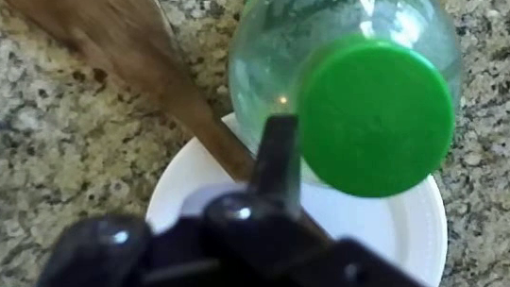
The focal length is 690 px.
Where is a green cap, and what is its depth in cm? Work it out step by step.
Pixel: (376, 106)
Edge pixels: (376, 40), (376, 196)
Apparent size = 196 − 40 = 156 px
Real size ≈ 4.1 cm
Depth = focal length × real size ÷ apparent size = 690 × 4.1 ÷ 156 = 18.1 cm
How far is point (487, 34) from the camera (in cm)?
43.7
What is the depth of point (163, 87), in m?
0.41
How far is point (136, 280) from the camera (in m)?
0.10
